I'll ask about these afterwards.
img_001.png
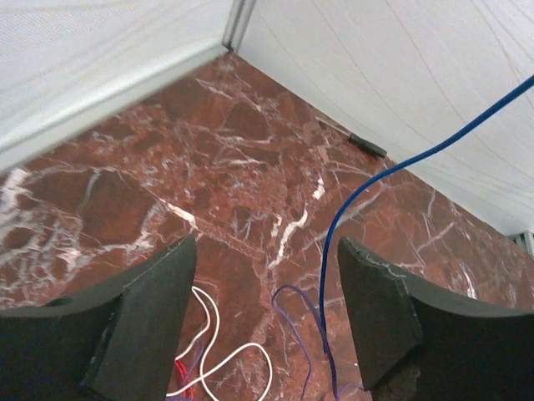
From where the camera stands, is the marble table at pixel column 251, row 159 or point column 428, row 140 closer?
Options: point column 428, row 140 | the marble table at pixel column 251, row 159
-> the marble table at pixel column 251, row 159
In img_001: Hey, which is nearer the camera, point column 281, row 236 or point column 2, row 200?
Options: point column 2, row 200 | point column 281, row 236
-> point column 2, row 200
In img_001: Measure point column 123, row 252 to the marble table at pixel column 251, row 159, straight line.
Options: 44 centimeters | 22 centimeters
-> 22 centimeters
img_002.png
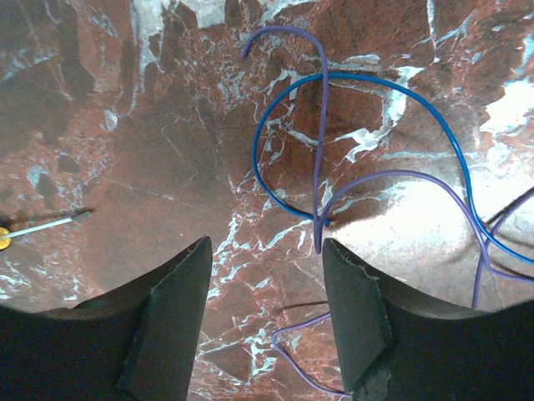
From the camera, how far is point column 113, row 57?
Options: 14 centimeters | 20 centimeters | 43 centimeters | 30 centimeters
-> 14 centimeters
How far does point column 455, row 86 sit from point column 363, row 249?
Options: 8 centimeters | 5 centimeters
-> 8 centimeters
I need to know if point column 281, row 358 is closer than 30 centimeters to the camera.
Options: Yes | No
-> Yes
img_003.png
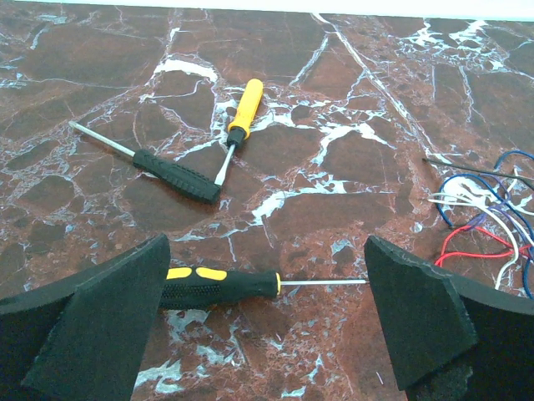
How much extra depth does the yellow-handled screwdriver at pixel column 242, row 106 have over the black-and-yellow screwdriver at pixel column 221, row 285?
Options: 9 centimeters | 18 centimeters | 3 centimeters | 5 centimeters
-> 9 centimeters
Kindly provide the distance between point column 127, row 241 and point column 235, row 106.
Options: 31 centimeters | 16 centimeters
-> 16 centimeters
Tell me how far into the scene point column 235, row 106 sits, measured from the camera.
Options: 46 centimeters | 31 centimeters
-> 31 centimeters
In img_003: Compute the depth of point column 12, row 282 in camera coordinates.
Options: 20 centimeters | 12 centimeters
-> 20 centimeters
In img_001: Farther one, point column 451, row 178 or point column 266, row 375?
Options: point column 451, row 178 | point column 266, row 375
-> point column 451, row 178
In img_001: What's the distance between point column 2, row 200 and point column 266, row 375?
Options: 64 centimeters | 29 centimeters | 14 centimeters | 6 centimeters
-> 29 centimeters
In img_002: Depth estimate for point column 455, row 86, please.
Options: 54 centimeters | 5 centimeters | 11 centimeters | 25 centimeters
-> 11 centimeters
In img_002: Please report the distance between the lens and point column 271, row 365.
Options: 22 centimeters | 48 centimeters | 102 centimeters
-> 22 centimeters
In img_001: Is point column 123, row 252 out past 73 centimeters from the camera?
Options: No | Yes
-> No
